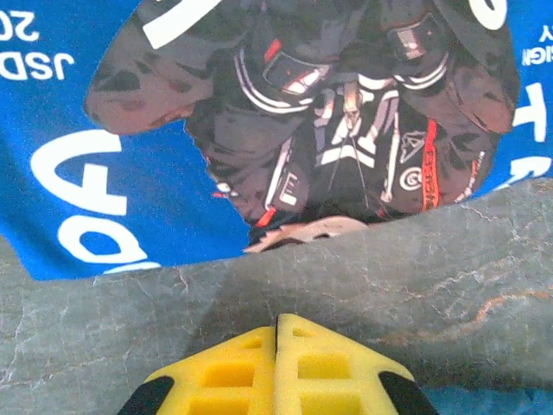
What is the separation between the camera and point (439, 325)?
0.806ft

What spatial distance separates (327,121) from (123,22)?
73 mm

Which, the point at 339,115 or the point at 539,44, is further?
the point at 539,44

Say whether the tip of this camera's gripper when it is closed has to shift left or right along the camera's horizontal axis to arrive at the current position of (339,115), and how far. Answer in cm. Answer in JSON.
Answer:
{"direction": "right", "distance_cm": 2.4}

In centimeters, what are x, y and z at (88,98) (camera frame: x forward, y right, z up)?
(10.1, -5.5, 3.3)

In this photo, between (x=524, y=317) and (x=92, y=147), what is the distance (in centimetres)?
32.2

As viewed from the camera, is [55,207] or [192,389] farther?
[55,207]

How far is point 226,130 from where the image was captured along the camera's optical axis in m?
0.12

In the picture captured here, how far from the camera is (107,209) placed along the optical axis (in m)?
0.12

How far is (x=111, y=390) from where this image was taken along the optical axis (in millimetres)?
186

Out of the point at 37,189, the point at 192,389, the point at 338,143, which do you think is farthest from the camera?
the point at 338,143

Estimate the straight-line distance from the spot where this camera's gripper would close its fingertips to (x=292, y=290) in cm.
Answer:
12.3

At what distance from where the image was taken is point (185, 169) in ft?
0.39

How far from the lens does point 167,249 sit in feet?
0.45

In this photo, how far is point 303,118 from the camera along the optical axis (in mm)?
123

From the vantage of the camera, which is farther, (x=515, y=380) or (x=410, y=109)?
(x=515, y=380)

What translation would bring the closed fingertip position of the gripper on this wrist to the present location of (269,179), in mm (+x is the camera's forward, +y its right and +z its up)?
(35, -2, 46)

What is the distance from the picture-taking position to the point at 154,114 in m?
0.11

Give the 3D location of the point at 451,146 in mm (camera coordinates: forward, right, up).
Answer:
(146, 77, 27)

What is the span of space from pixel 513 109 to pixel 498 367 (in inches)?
8.28

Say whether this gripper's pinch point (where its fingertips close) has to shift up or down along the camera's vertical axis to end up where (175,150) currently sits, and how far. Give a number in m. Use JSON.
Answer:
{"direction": "up", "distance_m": 0.055}

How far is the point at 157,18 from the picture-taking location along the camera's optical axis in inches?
4.00

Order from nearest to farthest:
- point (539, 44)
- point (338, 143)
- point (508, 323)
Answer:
point (338, 143) → point (539, 44) → point (508, 323)

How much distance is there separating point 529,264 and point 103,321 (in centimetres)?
31.1

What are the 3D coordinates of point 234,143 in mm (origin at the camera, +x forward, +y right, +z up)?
(120, -13, 23)

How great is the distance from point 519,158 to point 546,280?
177 millimetres

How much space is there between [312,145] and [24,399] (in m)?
0.19
